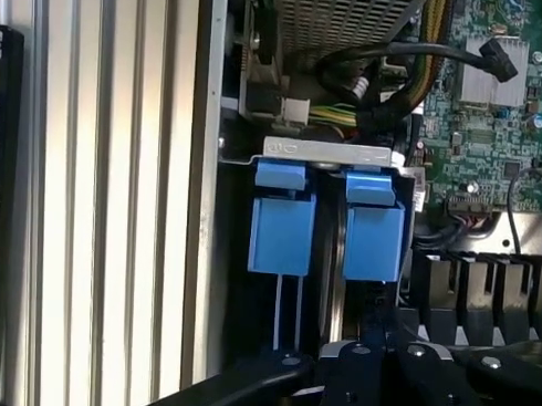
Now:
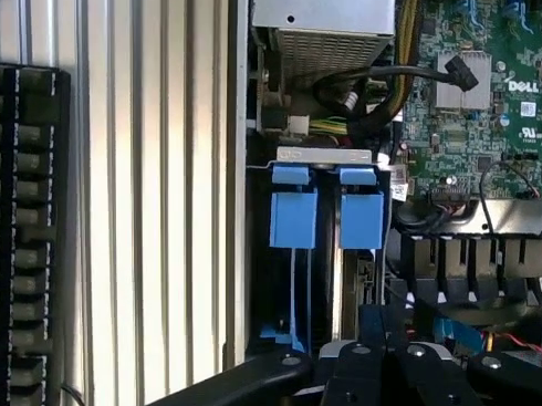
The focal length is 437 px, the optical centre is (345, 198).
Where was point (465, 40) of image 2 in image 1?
[498, 23]
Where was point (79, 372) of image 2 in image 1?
[21, 392]
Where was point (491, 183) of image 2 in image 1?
[518, 193]
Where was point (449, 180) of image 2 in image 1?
[471, 188]
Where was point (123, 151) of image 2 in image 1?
[86, 132]
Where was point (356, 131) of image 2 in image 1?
[366, 123]
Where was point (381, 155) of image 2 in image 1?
[395, 154]
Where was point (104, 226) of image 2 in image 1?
[60, 220]
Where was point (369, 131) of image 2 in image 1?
[383, 123]
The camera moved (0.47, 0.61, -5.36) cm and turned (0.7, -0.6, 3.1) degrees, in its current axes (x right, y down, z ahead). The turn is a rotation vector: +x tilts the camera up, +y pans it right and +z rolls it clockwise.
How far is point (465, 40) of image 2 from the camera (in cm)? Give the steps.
In image 1: (498, 23)
Lens distortion: small
Corrected for the turn = (498, 23) rotated by (-0.7, 0.6, -3.1) degrees = (493, 20)
Shift in x = 493 - 465 = 28 px
Pixels from centre = 493 - 345 = 148 px
Depth = (focal length * move right - pixels from centre * move ahead) / shift = (437 * 0.47 - 148 * (-5.36)) / 28 = (205.39 - (-793.28)) / 28 = 998.67 / 28 = 35.7 cm
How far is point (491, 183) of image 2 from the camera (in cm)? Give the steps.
In image 1: (518, 193)
Lens distortion: small
Corrected for the turn = (518, 193) rotated by (-0.7, 0.6, -3.1) degrees = (523, 189)
Shift in x = 523 - 491 = 32 px
Pixels from centre = 523 - 345 = 178 px
Depth = (focal length * move right - pixels from centre * move ahead) / shift = (437 * 0.47 - 178 * (-5.36)) / 32 = (205.39 - (-954.08)) / 32 = 1159.47 / 32 = 36.2 cm
